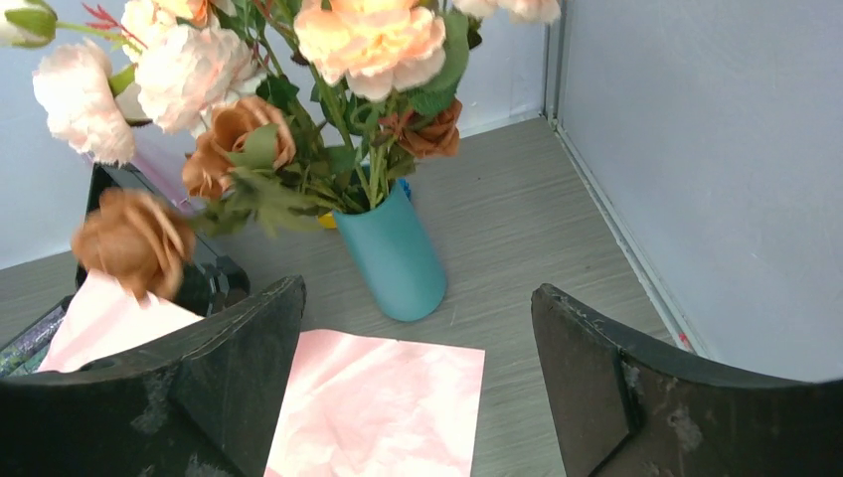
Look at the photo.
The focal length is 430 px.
Teleop check — nudging the hand 5.8 centimetres forward, would it still be short of the rust-brown rose seen at (132, 242)?

no

Identify whether the rust-brown rose seen at (132, 242) is left or right of the gripper in the image.

left

